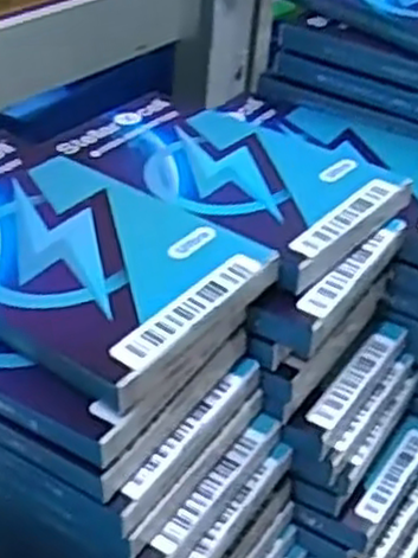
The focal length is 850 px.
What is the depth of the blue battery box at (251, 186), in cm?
33.5
